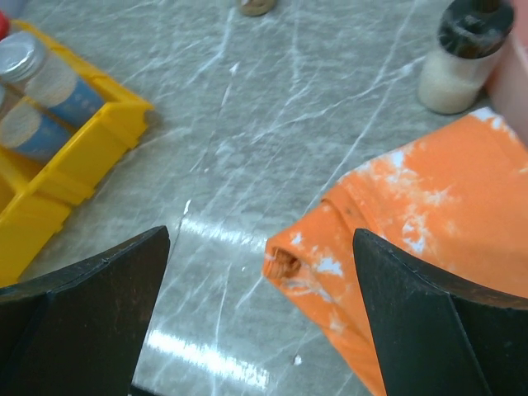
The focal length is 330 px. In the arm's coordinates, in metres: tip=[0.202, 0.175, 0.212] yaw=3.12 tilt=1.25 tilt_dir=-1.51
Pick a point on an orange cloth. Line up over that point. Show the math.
Orange cloth: pixel (444, 197)
Going straight down, the gripper lands at: (312, 280)
Gap right in the picture ≈ 0.127 m
Gap up in the picture ≈ 0.072 m
Picture right, in the arm's axes = (cos(yaw), sin(yaw)) = (cos(3.12), sin(3.12)) = (-1.000, 0.022)
Picture up, in the arm's axes = (-sin(yaw), cos(yaw)) = (-0.022, -1.000)
Move = gap right × picture right + gap up × picture up = 0.127 × (-1.000, 0.022) + 0.072 × (-0.022, -1.000) = (-0.129, -0.069) m
Target = tip + move = (0.202, 0.175) + (-0.129, -0.069) = (0.073, 0.106) m
Length of the move = √((-0.129)² + (-0.069)²) = 0.146 m
Lined up before moving (within 0.02 m)? 0.146 ≥ 0.02, so no
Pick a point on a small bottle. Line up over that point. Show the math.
Small bottle: pixel (475, 26)
Going straight down, the gripper lands at: (312, 280)
Gap right in the picture ≈ 0.159 m
Gap up in the picture ≈ 0.198 m
Picture right, in the arm's axes = (cos(yaw), sin(yaw)) = (cos(3.12), sin(3.12)) = (-1.000, 0.022)
Picture up, in the arm's axes = (-sin(yaw), cos(yaw)) = (-0.022, -1.000)
Move = gap right × picture right + gap up × picture up = 0.159 × (-1.000, 0.022) + 0.198 × (-0.022, -1.000) = (-0.163, -0.195) m
Target = tip + move = (0.202, 0.175) + (-0.163, -0.195) = (0.039, -0.020) m
Length of the move = √((-0.163)² + (-0.195)²) = 0.254 m
Lined up before moving (within 0.02 m)? 0.254 ≥ 0.02, so no
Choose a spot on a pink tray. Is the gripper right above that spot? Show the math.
Pink tray: pixel (506, 87)
Going straight down, the gripper lands at: (312, 280)
Gap right in the picture ≈ 0.204 m
Gap up in the picture ≈ 0.182 m
Picture right, in the arm's axes = (cos(yaw), sin(yaw)) = (cos(3.12), sin(3.12)) = (-1.000, 0.022)
Picture up, in the arm's axes = (-sin(yaw), cos(yaw)) = (-0.022, -1.000)
Move = gap right × picture right + gap up × picture up = 0.204 × (-1.000, 0.022) + 0.182 × (-0.022, -1.000) = (-0.208, -0.178) m
Target = tip + move = (0.202, 0.175) + (-0.208, -0.178) = (-0.006, -0.003) m
Length of the move = √((-0.208)² + (-0.178)²) = 0.274 m
Lined up (within 0.02 m)? 0.274 ≥ 0.02, so no
